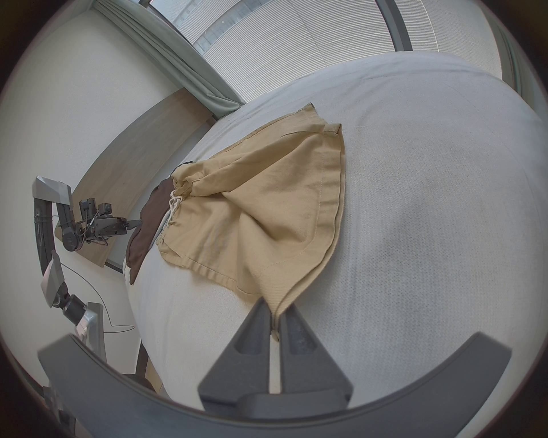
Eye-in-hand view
larger camera distance point (x=180, y=302) or point (x=253, y=147) ... point (x=253, y=147)
range point (x=259, y=312) to point (x=220, y=87) ... 145.5 cm
camera depth of point (x=381, y=129) ... 15.3 cm
